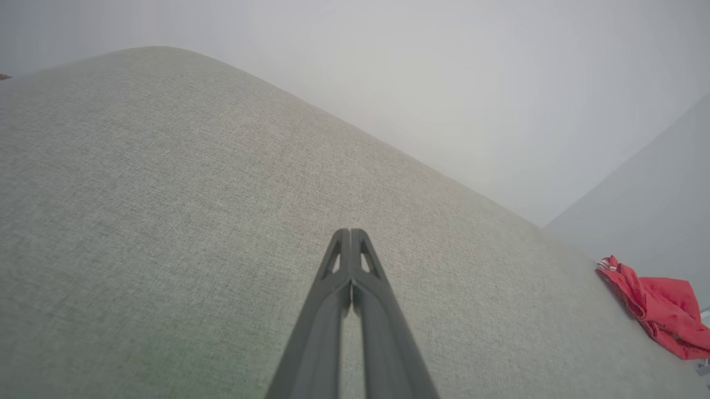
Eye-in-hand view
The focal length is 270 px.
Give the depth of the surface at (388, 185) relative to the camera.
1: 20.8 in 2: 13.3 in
2
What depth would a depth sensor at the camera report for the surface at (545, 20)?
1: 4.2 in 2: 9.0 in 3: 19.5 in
3
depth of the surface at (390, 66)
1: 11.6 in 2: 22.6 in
2
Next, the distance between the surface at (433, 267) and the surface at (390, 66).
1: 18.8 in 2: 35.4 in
1
